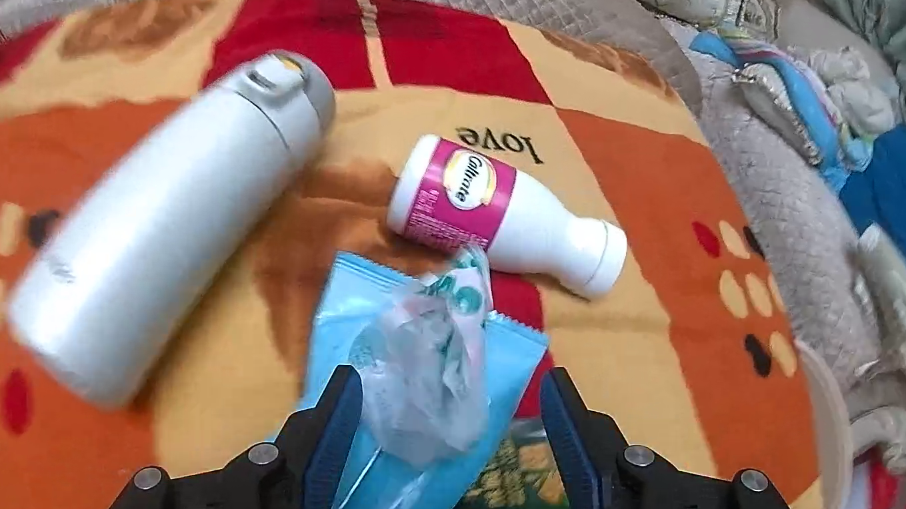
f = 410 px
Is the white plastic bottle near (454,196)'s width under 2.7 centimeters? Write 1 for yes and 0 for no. 0
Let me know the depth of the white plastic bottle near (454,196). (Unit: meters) 0.164 meters.
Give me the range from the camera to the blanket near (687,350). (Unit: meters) 0.210 meters.
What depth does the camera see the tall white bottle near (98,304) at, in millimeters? 93 millimeters.
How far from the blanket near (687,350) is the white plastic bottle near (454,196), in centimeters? 16.3 centimeters.
